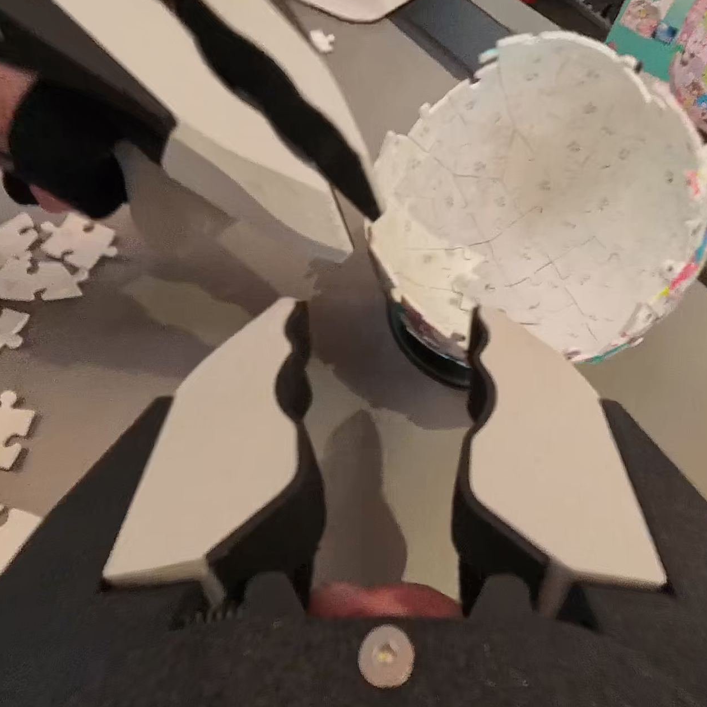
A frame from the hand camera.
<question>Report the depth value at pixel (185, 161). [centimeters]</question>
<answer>12 centimeters</answer>
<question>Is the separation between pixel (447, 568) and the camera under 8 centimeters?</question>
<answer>No</answer>
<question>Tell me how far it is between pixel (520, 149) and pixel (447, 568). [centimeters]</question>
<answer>16 centimeters</answer>
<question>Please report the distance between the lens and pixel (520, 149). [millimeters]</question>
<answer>166 millimeters</answer>
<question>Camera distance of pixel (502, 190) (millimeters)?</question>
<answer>176 millimeters</answer>
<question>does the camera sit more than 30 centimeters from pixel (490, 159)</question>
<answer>No</answer>
